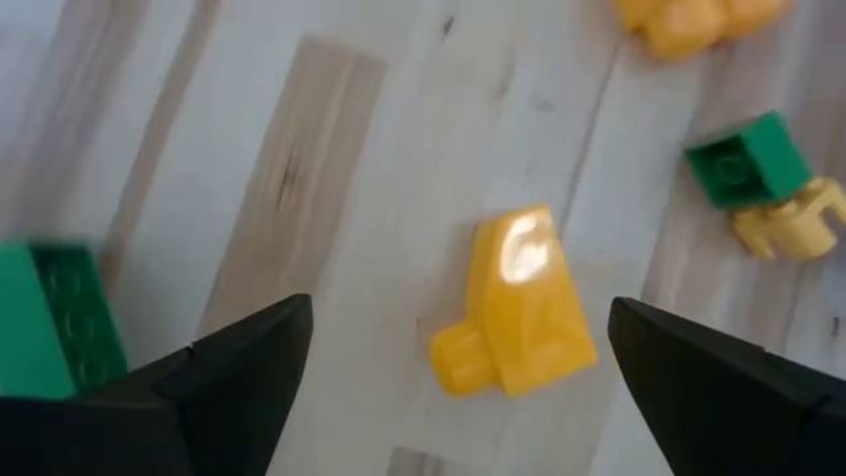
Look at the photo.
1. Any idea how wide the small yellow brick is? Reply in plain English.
0.056 meters wide.
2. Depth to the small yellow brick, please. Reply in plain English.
About 0.158 meters from the camera.
